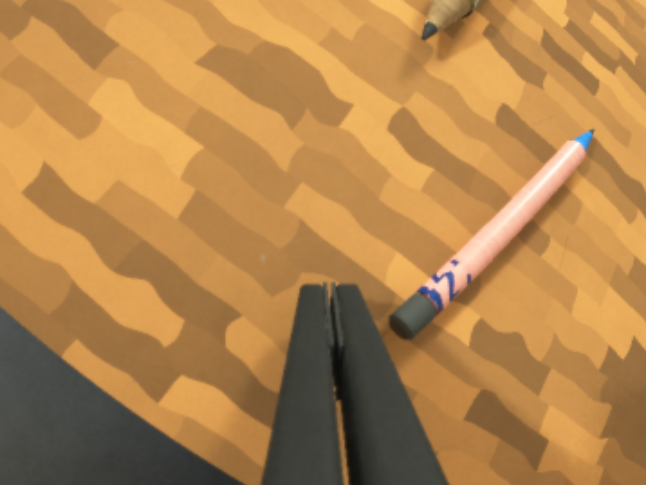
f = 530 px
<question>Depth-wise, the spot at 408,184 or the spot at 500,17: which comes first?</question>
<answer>The spot at 408,184</answer>
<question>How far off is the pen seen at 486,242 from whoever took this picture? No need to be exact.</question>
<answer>0.16 meters</answer>
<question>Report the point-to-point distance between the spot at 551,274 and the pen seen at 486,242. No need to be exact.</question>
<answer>0.04 meters</answer>
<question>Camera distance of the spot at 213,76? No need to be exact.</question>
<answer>0.15 meters</answer>
